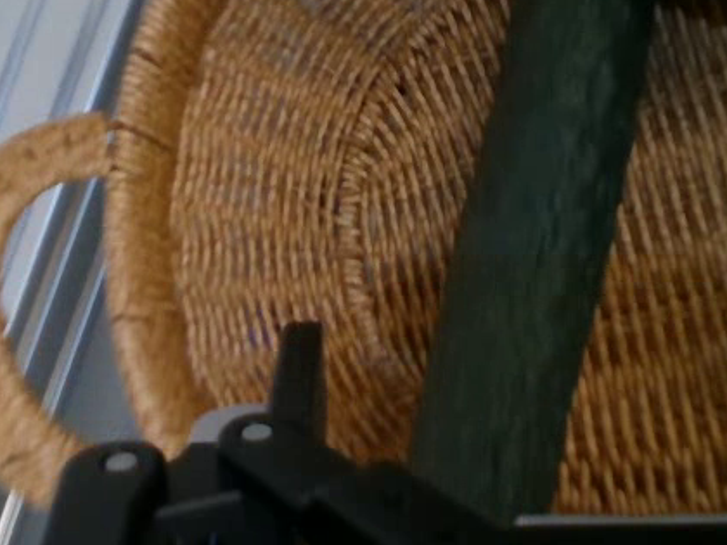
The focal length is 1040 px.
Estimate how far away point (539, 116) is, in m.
0.28
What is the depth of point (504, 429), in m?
0.26
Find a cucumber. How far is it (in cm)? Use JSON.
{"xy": [535, 236], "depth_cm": 26.7}
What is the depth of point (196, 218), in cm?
30.8
